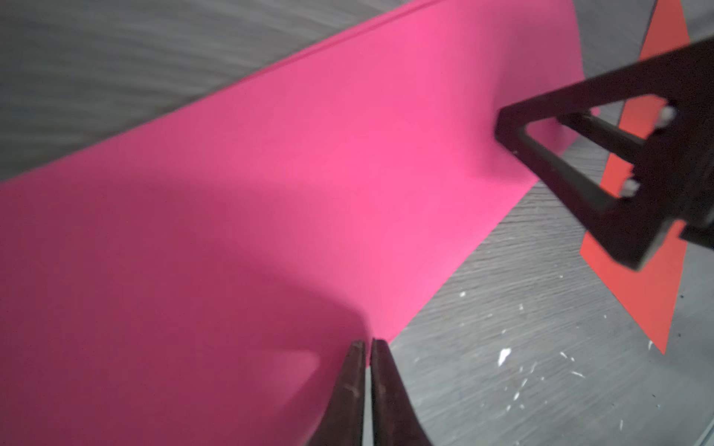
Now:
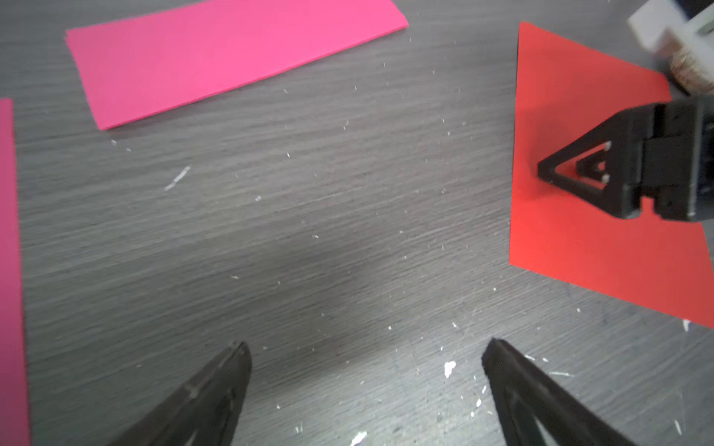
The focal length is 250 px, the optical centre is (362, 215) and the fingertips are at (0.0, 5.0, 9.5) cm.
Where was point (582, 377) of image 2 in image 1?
[589, 379]
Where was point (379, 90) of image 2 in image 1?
out of view
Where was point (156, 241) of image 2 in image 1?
out of view
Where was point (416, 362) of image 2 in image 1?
[477, 343]
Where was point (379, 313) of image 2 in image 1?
[458, 271]
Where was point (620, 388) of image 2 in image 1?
[604, 392]
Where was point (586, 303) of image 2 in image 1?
[611, 311]
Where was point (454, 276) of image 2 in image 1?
[536, 250]
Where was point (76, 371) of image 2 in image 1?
out of view
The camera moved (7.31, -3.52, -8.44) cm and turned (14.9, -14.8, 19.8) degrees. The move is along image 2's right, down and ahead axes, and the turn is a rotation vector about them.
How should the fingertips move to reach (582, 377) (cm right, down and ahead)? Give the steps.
Same point in image 1: (589, 379)
Lens distortion: small
Corrected for the turn = (589, 379) rotated by (-14.9, 14.8, -19.8) degrees = (951, 426)
Disparity in x = 951 - 582 = 369 px
Pixels from centre = 951 - 362 = 589 px
Depth = (focal length * move right - pixels from centre * move ahead) / disparity = (250 * 7.31 - 589 * (-8.44)) / 369 = (1827.5 - (-4971.16)) / 369 = 6798.66 / 369 = 18.4 cm
Right of the camera ~ 16.3 cm
Down from the camera ~ 11.3 cm
From the fingertips = (right, down, depth) - fingertips = (16.3, 11.3, 18.4) - (0.0, 5.0, 9.5) = (16.3, 6.3, 8.9) cm
Between the fingers? no
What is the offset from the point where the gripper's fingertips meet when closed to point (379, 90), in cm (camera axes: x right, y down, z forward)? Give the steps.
Same point in image 1: out of view, so can't triangulate
Estimated depth ~ 24.5 cm
Right of the camera ~ 1.6 cm
Down from the camera ~ -11.5 cm
From the fingertips = (right, down, depth) - fingertips = (1.6, -11.5, 24.5) - (0.0, 5.0, 9.5) = (1.6, -16.5, 15.0) cm
Between the fingers? no
